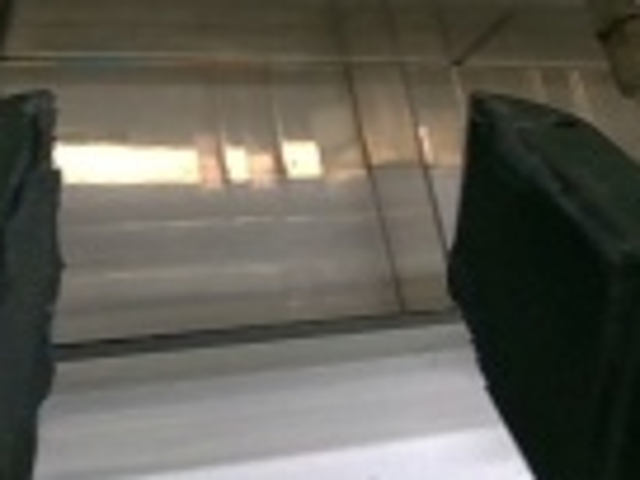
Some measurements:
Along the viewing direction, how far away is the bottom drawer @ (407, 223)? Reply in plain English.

Along the camera's viewing axis, the bottom drawer @ (407, 223) is 19.5cm out.

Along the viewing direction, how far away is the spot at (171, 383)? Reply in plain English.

Along the camera's viewing axis, the spot at (171, 383) is 16.6cm out.

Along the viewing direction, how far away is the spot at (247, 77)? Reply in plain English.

Along the camera's viewing axis, the spot at (247, 77) is 19.0cm out.

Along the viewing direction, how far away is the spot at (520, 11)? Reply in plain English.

Along the camera's viewing axis, the spot at (520, 11) is 14.9cm out.

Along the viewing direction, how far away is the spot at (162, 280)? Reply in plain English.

Along the camera's viewing axis, the spot at (162, 280) is 17.1cm out.

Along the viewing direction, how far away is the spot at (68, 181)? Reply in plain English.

Along the camera's viewing axis, the spot at (68, 181) is 17.0cm out.

